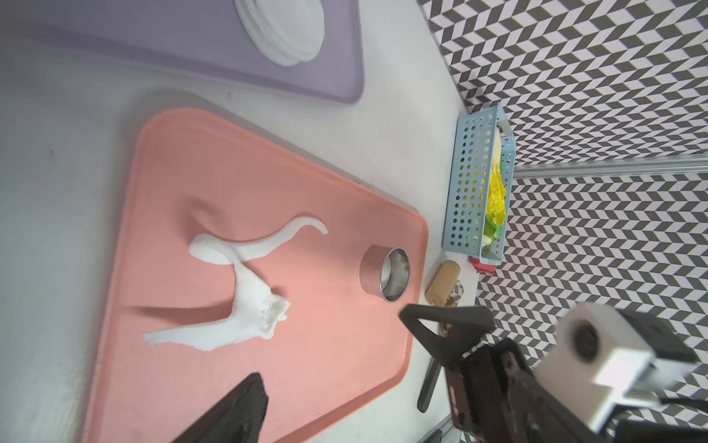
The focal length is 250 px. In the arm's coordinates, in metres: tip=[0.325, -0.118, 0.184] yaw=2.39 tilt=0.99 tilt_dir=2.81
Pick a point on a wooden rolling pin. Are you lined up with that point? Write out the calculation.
Wooden rolling pin: pixel (443, 283)
Where the gripper would land if lowered straight down: (192, 284)
Offset right in the image ≈ 0.420 m
Offset up in the image ≈ -0.101 m
Image right, in the arm's axes = (cos(yaw), sin(yaw)) = (cos(2.39), sin(2.39)) = (-0.731, 0.683)
Image up, in the arm's axes = (-sin(yaw), cos(yaw)) = (-0.683, -0.731)
Move = offset right × image right + offset up × image up = 0.420 × (-0.731, 0.683) + (-0.101) × (-0.683, -0.731) = (-0.238, 0.361) m
New position = tip + move = (0.325, -0.118) + (-0.238, 0.361) = (0.087, 0.243) m
Length of the move = √((-0.238)² + 0.361²) = 0.432 m
Lined up (within 0.02 m)? 0.432 ≥ 0.02, so no
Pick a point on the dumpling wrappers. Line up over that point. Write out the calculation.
Dumpling wrappers: pixel (283, 26)
Where the gripper would land if lowered straight down: (192, 284)
Offset right in the image ≈ 0.068 m
Offset up in the image ≈ 0.194 m
Image right, in the arm's axes = (cos(yaw), sin(yaw)) = (cos(2.39), sin(2.39)) = (-0.731, 0.683)
Image up, in the arm's axes = (-sin(yaw), cos(yaw)) = (-0.683, -0.731)
Move = offset right × image right + offset up × image up = 0.068 × (-0.731, 0.683) + 0.194 × (-0.683, -0.731) = (-0.182, -0.095) m
New position = tip + move = (0.325, -0.118) + (-0.182, -0.095) = (0.143, -0.213) m
Length of the move = √((-0.182)² + (-0.095)²) = 0.205 m
Lined up before the move (within 0.02 m)? 0.205 ≥ 0.02, so no
